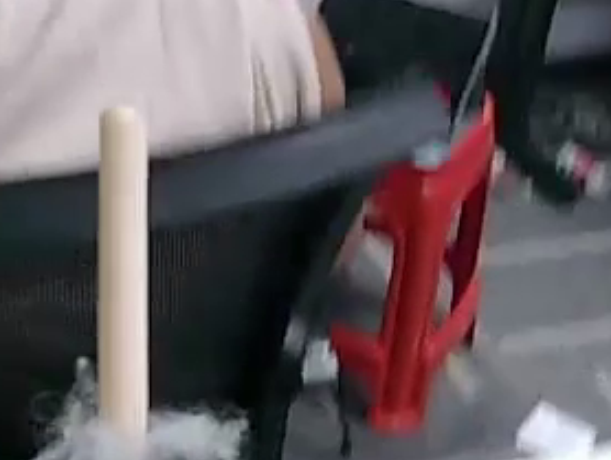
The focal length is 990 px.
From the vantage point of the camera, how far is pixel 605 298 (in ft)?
6.333

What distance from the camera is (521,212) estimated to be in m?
2.128

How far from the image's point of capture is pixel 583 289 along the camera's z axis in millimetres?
1948

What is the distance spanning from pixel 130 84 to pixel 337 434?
3.861ft

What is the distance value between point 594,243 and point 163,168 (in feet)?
5.757

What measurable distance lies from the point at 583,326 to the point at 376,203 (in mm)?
587

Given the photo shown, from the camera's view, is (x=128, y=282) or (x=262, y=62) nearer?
(x=128, y=282)

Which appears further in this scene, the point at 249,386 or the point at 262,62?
the point at 249,386

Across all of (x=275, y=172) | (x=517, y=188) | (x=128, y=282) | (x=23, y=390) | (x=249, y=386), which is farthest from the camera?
(x=517, y=188)

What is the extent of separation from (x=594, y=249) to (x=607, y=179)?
9.11 inches

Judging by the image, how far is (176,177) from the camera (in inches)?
16.99

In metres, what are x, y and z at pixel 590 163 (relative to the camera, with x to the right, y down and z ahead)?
(0.607, -0.140, 2.262)

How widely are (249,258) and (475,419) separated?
1122 millimetres

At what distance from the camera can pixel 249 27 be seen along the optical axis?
1.603ft

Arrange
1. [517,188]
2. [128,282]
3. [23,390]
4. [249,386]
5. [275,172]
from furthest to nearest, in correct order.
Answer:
[517,188]
[249,386]
[23,390]
[275,172]
[128,282]

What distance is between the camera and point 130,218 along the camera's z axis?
0.428 ft

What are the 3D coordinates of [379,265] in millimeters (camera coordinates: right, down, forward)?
(129, 63, 1791)

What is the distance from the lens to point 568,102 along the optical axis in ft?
8.194

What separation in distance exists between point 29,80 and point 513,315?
151.2cm

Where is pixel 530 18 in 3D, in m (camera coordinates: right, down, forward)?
(0.472, -0.447, 2.223)

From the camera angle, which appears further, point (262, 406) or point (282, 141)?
point (262, 406)

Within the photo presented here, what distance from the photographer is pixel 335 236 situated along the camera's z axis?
64.3cm

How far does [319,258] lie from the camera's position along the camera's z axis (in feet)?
2.158
